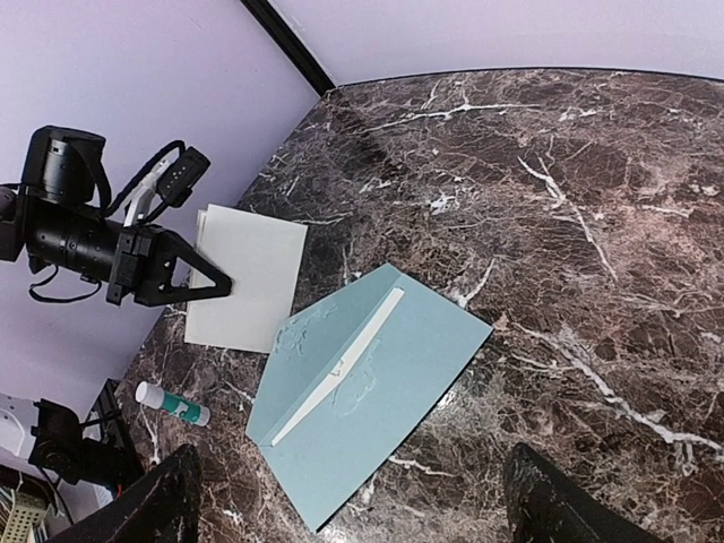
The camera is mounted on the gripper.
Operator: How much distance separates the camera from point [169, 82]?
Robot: 557 millimetres.
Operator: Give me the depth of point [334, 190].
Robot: 502 millimetres.
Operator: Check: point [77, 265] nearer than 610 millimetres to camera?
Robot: Yes.
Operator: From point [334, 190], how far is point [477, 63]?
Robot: 294 millimetres.
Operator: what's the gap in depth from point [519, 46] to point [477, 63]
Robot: 71 millimetres.
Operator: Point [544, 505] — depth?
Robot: 69 millimetres.
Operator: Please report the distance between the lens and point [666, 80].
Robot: 291 millimetres.
